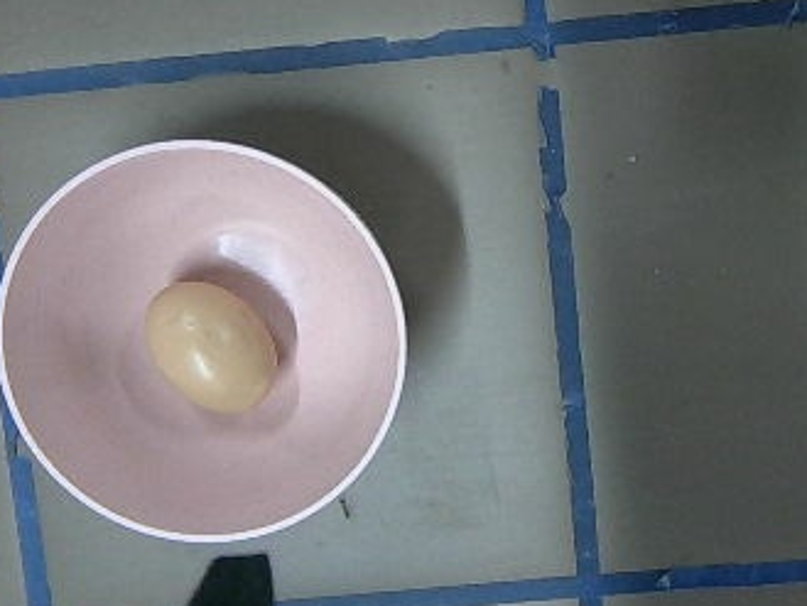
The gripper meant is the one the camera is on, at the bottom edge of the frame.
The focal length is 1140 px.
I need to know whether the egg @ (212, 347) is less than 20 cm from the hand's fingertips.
no
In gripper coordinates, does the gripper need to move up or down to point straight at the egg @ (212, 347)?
down
